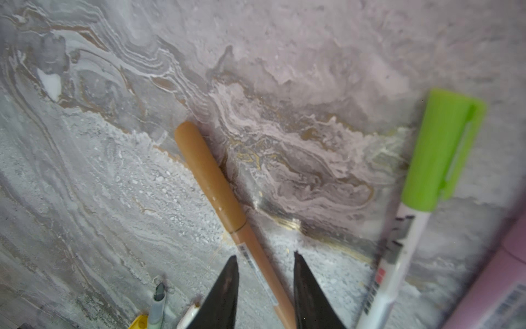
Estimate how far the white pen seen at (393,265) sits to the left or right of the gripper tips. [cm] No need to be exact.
6 to the right

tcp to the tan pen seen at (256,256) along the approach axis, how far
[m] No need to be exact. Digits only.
0.01

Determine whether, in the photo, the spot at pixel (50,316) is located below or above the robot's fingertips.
Below.

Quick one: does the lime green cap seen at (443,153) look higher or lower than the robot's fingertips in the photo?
Higher.

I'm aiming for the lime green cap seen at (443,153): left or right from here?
right

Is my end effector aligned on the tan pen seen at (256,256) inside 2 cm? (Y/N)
Y.

